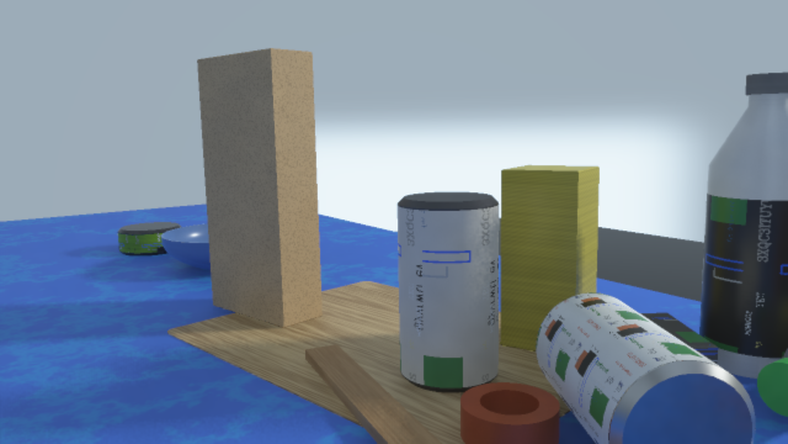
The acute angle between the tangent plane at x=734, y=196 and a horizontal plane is 89 degrees.
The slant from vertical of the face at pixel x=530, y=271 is 0 degrees.
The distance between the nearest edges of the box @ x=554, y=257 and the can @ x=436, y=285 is 4 cm.
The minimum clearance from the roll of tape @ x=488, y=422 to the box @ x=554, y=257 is 10 cm.
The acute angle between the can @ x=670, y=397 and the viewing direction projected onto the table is 3 degrees.
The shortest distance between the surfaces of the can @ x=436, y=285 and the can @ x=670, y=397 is 3 cm.
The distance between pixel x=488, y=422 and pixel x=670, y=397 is 9 cm.
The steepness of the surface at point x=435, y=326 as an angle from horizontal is 90 degrees.
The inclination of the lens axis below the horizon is 9 degrees.
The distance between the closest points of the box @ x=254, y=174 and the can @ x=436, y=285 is 14 cm.
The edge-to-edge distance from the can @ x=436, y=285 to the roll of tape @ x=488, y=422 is 3 cm.
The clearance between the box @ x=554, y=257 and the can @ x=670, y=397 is 6 cm.
